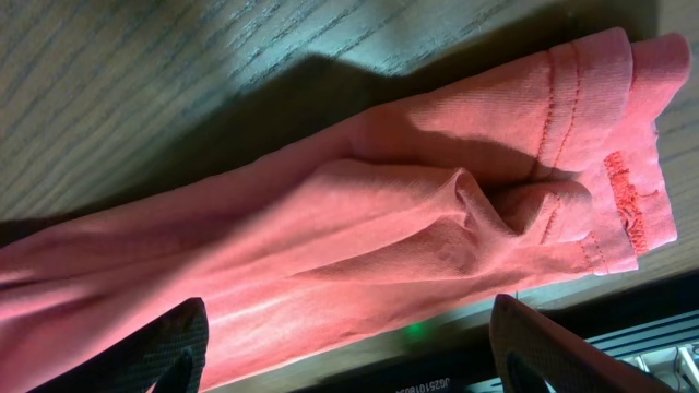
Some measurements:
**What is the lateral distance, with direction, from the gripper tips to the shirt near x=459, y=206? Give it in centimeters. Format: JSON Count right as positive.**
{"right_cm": 3.9}

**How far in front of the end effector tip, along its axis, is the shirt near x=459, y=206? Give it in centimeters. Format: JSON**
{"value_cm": 3.8}

